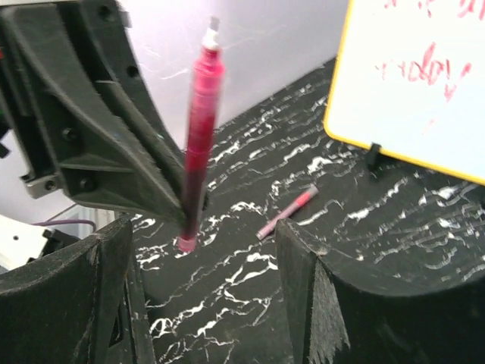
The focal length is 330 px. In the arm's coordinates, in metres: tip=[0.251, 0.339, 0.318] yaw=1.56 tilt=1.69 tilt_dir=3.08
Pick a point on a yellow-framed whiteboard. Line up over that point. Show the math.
Yellow-framed whiteboard: at (434, 96)
Where the gripper would land: (202, 224)
Offset right in the image ~ 0.227 m
Offset up in the image ~ 0.279 m
Image right, in the arm's axes = (cos(yaw), sin(yaw)) = (cos(1.56), sin(1.56)) = (0.011, 1.000)
Image up, in the arm's axes = (-sin(yaw), cos(yaw)) = (-1.000, 0.011)
Move = offset right * image right + offset up * image up = 0.227 * (0.011, 1.000) + 0.279 * (-1.000, 0.011) = (-0.277, 0.230) m
New position = tip + move = (0.251, 0.339) + (-0.277, 0.230) = (-0.026, 0.569) m
Length of the move = sqrt((-0.277)**2 + 0.230**2) = 0.360 m
Already lined up (within 0.02 m)? 0.360 >= 0.02, so no
